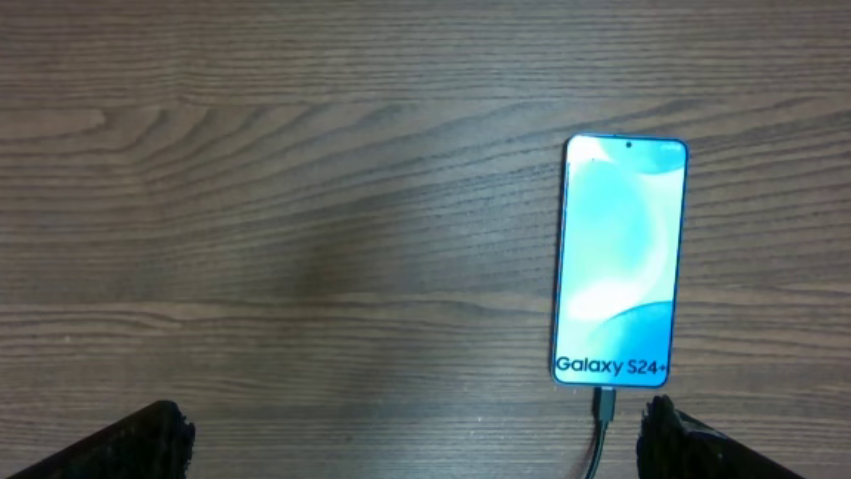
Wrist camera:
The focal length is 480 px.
(1) How should I move, left or right, to get my gripper in line with the phone at (624, 170)?
Solution: Right.
(2) Along the line the hand is pointing, how far ahead of the fingertips does the phone at (624, 170) lie?
Solution: About 21.9 centimeters.
